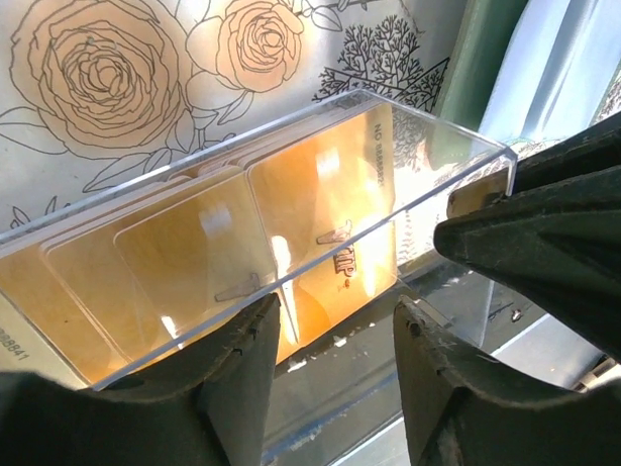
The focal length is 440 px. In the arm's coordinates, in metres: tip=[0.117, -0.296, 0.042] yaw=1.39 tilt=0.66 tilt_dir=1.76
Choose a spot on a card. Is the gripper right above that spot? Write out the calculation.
Card: pixel (86, 263)
Going straight down, the gripper lands at: (309, 278)
Error right in the image: about -0.064 m
Error up in the image: about 0.030 m
Image right, in the arm's axes = (cos(yaw), sin(yaw)) = (cos(1.39), sin(1.39)) = (0.180, 0.984)
Image up, in the arm's axes = (-sin(yaw), cos(yaw)) = (-0.984, 0.180)
Move = error right * image right + error up * image up = -0.064 * (0.180, 0.984) + 0.030 * (-0.984, 0.180) = (-0.041, -0.058) m
Target = tip + move = (0.117, -0.296) + (-0.041, -0.058) = (0.076, -0.354) m
Distance to move = sqrt((-0.041)^2 + (-0.058)^2) = 0.071 m
Lined up (within 0.02 m)? 0.071 >= 0.02, so no
